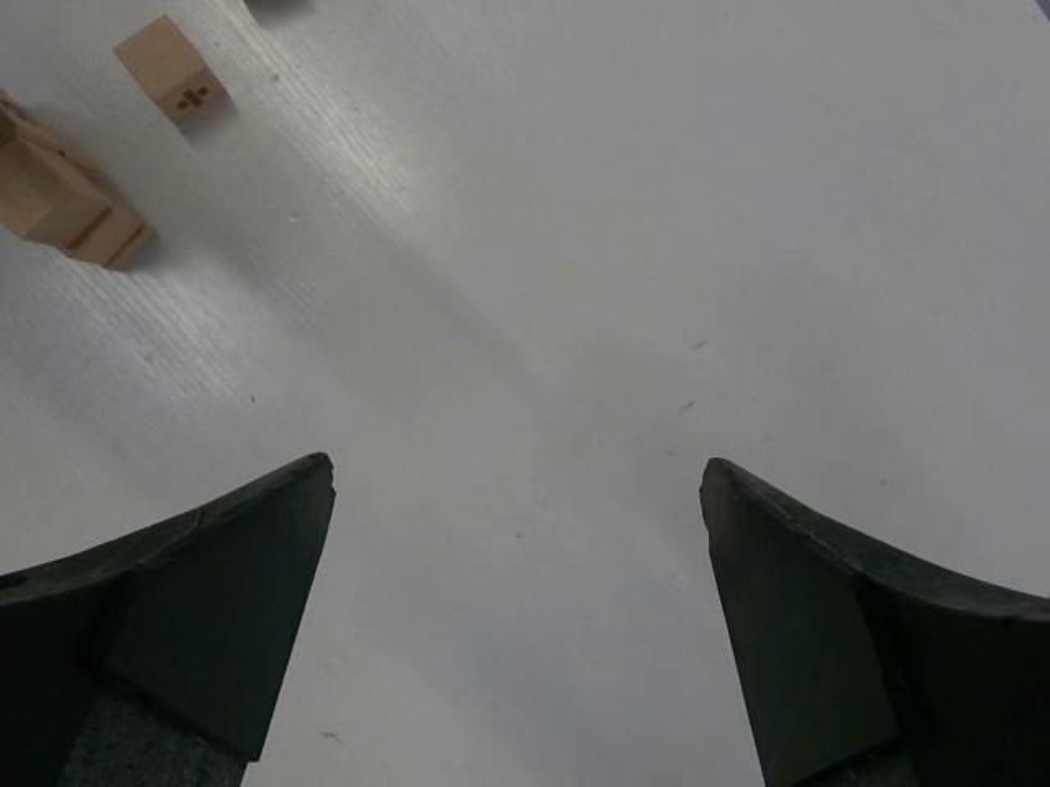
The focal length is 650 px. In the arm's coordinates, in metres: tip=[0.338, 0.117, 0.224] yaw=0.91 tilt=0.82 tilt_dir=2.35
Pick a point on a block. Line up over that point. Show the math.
Block: at (166, 64)
Spot straight below the gripper: (479, 400)
Error right in the picture ~ -0.148 m
Error up in the picture ~ 0.161 m
Picture right, in the arm's axes = (cos(yaw), sin(yaw)) = (cos(0.91), sin(0.91)) = (0.614, 0.790)
Picture up, in the arm's axes = (-sin(yaw), cos(yaw)) = (-0.790, 0.614)
Move = error right * picture right + error up * picture up = -0.148 * (0.614, 0.790) + 0.161 * (-0.790, 0.614) = (-0.218, -0.018) m
New position = tip + move = (0.338, 0.117) + (-0.218, -0.018) = (0.120, 0.099) m
Length of the move = sqrt((-0.218)**2 + (-0.018)**2) = 0.219 m
Lined up before the move (within 0.02 m)? 0.219 >= 0.02, so no
